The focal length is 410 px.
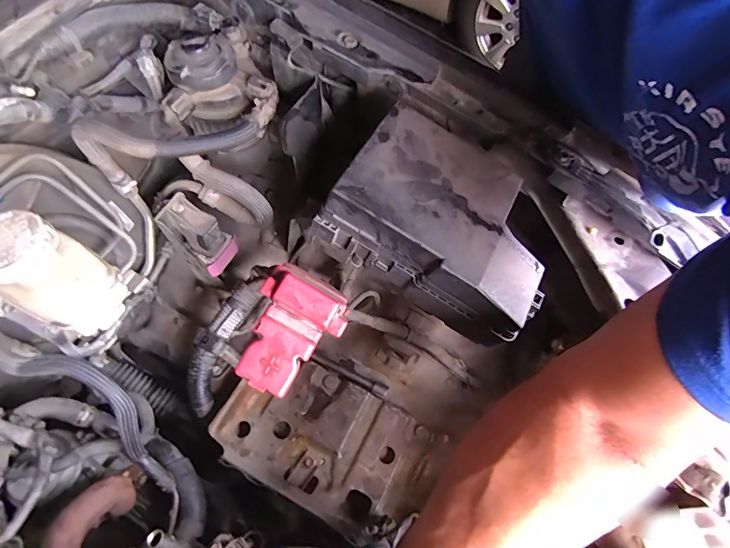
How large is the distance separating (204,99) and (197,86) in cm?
1.7

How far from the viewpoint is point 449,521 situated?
1.001ft

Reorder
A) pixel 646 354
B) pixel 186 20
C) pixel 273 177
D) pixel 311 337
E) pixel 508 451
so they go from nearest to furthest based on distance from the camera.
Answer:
1. pixel 646 354
2. pixel 508 451
3. pixel 311 337
4. pixel 186 20
5. pixel 273 177

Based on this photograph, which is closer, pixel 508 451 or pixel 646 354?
pixel 646 354

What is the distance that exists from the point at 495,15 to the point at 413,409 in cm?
200.6

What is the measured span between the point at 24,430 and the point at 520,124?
1.749ft

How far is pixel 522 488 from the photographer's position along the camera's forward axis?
278mm

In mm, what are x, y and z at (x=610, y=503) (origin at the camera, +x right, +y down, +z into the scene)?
(157, 147, 258)

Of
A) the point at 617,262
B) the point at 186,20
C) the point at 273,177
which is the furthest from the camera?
the point at 273,177

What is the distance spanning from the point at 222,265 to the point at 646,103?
1.504 feet

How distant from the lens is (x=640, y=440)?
0.25m

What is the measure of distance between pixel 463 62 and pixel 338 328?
27.9 centimetres

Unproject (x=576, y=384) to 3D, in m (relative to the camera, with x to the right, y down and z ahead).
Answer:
(0.147, 0.076, 0.280)

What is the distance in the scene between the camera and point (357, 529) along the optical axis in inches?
18.11

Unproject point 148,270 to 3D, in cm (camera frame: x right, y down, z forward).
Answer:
(-26.6, -0.4, 50.5)

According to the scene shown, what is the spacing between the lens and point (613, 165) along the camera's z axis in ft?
1.28

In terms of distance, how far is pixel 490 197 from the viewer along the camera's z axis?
0.39 metres

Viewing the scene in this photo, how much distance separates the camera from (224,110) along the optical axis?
43.4 centimetres

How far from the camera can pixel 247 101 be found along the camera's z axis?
442 millimetres

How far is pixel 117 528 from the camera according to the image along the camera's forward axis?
48.0 cm

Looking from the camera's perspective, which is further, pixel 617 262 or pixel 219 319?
pixel 219 319
